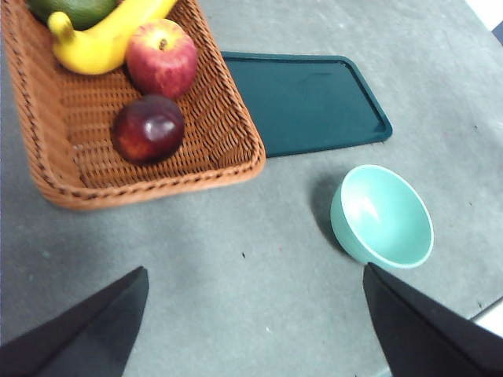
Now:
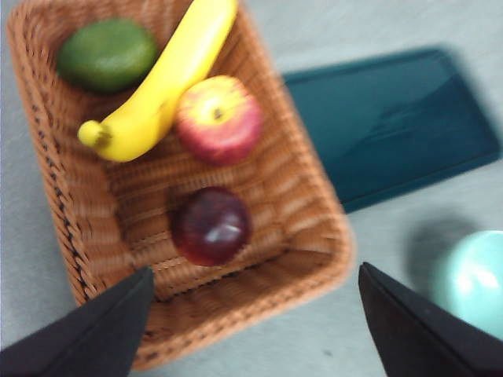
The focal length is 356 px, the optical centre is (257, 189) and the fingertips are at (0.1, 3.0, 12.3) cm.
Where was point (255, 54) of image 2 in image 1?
[199, 16]
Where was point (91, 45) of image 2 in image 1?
out of view
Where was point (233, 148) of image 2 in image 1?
[171, 71]
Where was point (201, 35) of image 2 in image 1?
out of view
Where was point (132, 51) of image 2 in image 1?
out of view
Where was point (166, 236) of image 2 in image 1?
[107, 143]
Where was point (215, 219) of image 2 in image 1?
[154, 111]
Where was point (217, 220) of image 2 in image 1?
[155, 112]
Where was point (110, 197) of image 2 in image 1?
[60, 106]
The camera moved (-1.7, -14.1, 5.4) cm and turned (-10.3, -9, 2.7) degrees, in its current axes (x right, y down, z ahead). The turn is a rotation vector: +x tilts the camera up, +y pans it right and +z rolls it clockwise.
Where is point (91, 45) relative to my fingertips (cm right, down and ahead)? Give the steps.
Same point in image 1: out of view, so can't triangulate
Depth by eye ≈ 28.4 cm
Right of the camera ≈ -13.1 cm
Down from the camera ≈ -11.4 cm
Offset = (right, down, depth) − fingertips = (-13.1, -11.4, 28.4) − (0.1, 3.0, 12.3) = (-13.2, -14.4, 16.1) cm
Between the fingers? no
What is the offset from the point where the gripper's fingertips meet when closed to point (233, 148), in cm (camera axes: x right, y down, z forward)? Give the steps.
Same point in image 1: (171, 71)
Lens distortion: small
Corrected for the turn = (171, 71) rotated by (10.3, 9, -2.7) degrees = (217, 2)
Shift in y = 2 − 148 = -146 px
Pixels from centre = 2 − 189 = -187 px
Depth = (focal length × move down − pixels from centre × move ahead) ÷ shift = (356 × (-14.1) − (-187) × 5.4) ÷ (-146) = (-5019.6 − (-1009.8)) ÷ (-146) = -4009.8 ÷ (-146) = 27.5 cm
Right of the camera = (x − centre x) × depth ÷ focal length = (233 − 257) × 27.5 ÷ 356 = -1.9 cm
Down from the camera = (y − centre y) × depth ÷ focal length = (148 − 189) × 27.5 ÷ 356 = -3.2 cm
Offset = (right, down, depth) − fingertips = (-1.9, -3.2, 27.5) − (0.1, 3.0, 12.3) = (-2.0, -6.2, 15.2) cm
Between the fingers? no
